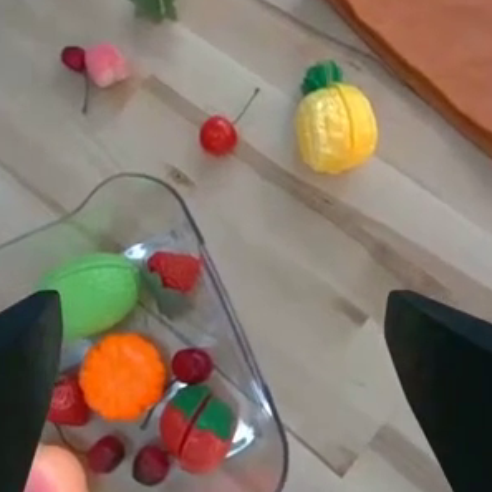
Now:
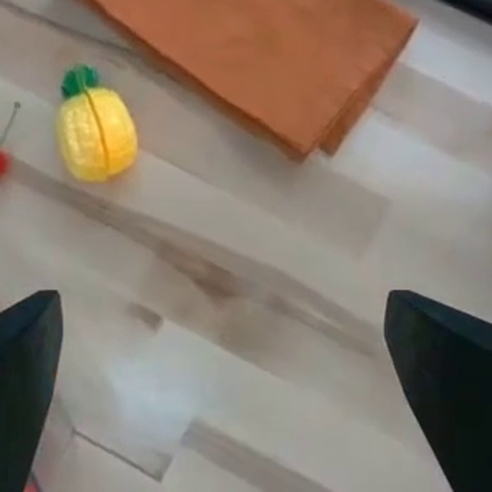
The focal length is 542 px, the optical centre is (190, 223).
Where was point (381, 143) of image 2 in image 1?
out of view
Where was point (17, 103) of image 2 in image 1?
[257, 89]
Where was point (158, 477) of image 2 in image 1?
[340, 473]
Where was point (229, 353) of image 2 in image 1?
hidden
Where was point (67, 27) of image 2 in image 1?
[311, 26]
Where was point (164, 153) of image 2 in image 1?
[392, 158]
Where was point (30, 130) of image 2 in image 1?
[262, 116]
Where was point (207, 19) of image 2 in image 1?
[458, 35]
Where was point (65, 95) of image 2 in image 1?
[308, 87]
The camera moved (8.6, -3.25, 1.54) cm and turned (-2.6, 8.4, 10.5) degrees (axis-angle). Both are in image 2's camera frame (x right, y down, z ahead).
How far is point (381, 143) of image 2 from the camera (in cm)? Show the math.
In image 1: out of view, so can't triangulate
Estimated depth ~ 35.2 cm
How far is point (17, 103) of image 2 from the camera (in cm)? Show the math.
In image 1: (257, 89)
Lens distortion: small
With the camera's turn undone = (257, 89) rotated by (2.6, -8.4, -10.5) degrees = (150, 60)
Shift in x = 150 - 17 = 133 px
Pixels from centre = 150 - 190 = -40 px
Depth = (focal length * move right - pixels from centre * move ahead) / shift = (542 * 8.6 - (-40) * 1.54) / 133 = (4661.2 - (-61.6)) / 133 = 4722.8 / 133 = 35.5 cm
